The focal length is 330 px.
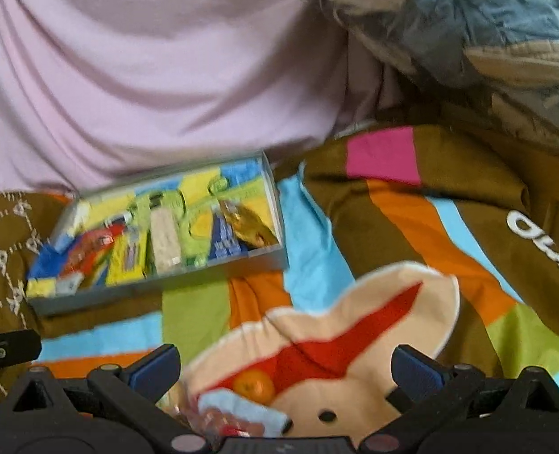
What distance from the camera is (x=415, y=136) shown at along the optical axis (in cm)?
37.7

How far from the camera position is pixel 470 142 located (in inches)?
14.20

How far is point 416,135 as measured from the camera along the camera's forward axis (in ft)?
1.235

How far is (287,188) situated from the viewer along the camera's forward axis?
47.5 centimetres

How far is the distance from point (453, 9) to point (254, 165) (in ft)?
1.235

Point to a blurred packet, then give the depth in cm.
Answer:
[217,417], 23.7 cm

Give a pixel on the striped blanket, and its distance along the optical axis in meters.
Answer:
(440, 248), 0.290 meters

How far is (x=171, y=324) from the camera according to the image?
1.065ft

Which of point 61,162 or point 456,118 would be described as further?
point 61,162

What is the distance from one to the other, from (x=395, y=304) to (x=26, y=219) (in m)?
0.502

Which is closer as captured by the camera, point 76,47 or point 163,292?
point 163,292

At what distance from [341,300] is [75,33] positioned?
616 mm

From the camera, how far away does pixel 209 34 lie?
1.639 feet

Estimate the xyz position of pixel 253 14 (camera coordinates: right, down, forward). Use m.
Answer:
(-0.047, -0.381, 0.500)

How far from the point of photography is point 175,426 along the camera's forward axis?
5.7 centimetres

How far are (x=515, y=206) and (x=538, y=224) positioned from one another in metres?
0.052

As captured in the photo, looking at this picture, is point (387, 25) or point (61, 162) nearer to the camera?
point (387, 25)

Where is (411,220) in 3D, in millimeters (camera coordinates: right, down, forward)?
(141, -9, 337)

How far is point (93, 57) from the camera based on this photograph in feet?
1.507
